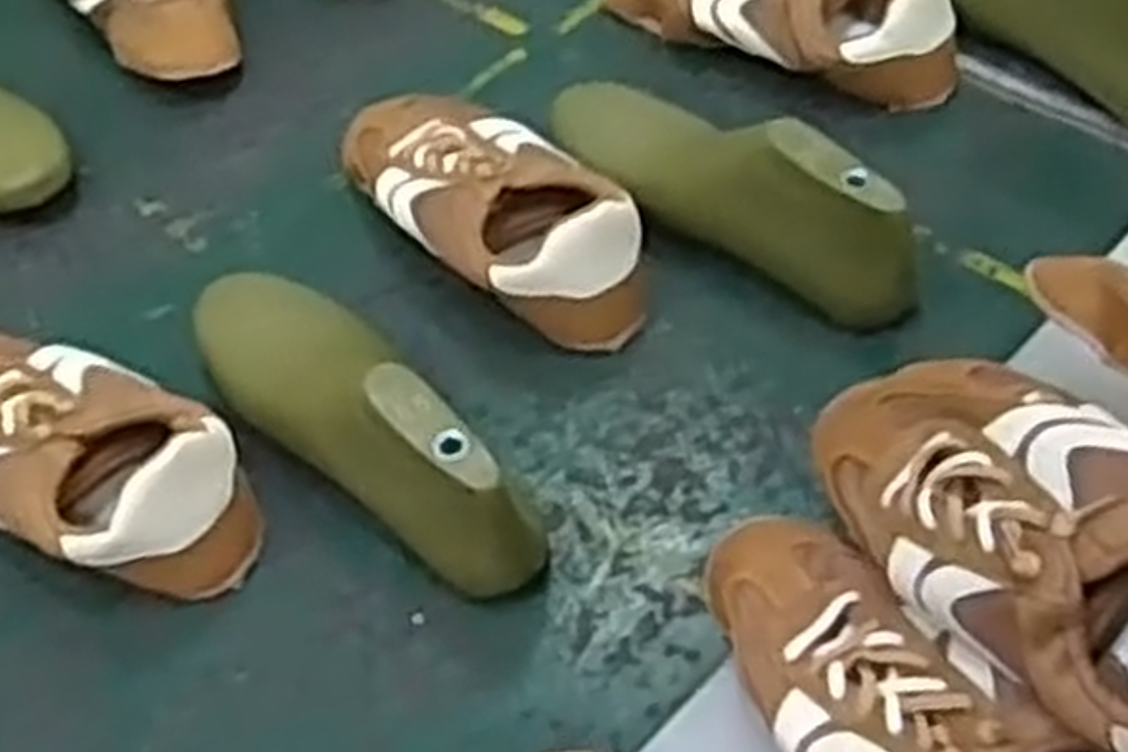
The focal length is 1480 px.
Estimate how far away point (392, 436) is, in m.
0.702
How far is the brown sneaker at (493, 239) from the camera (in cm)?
85.0
